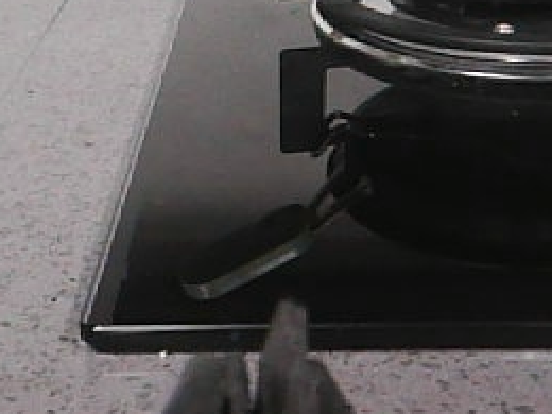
[INFO] nearer the camera, point (192,347) or point (381,30): point (192,347)
[INFO] point (311,302) camera distance: 25.7 cm
[INFO] closer to viewer point (281,317) vs point (504,279): point (281,317)
[INFO] point (105,296) depth from viewpoint: 26.3 cm
[INFO] sensor-to-point (438,249) distance: 27.7 cm
[INFO] est. distance point (504,279) to point (281,317): 11.3 cm
